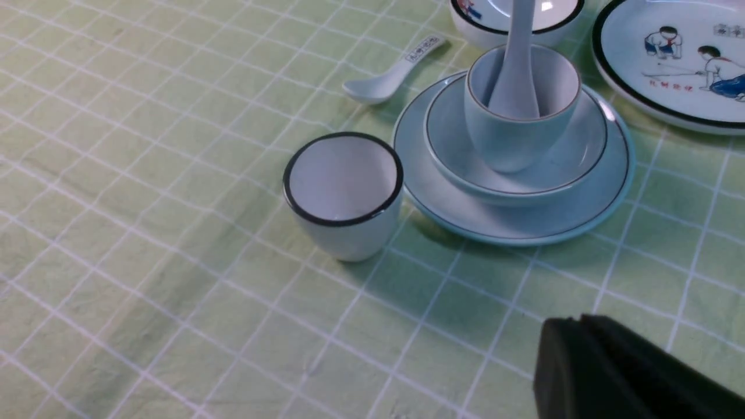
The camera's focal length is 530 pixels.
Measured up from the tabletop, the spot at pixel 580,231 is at 0.7 in.
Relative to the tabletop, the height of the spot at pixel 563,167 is 1.4 in.
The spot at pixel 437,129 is 1.6 in above the tabletop.
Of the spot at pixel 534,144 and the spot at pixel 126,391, the spot at pixel 534,144 is higher.
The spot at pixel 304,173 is 2.6 in above the tabletop.
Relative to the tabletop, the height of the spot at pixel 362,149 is 2.7 in.
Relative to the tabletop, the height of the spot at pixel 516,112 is 2.5 in.
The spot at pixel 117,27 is 0.0 in above the tabletop.
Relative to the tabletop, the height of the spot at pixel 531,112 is 2.5 in.
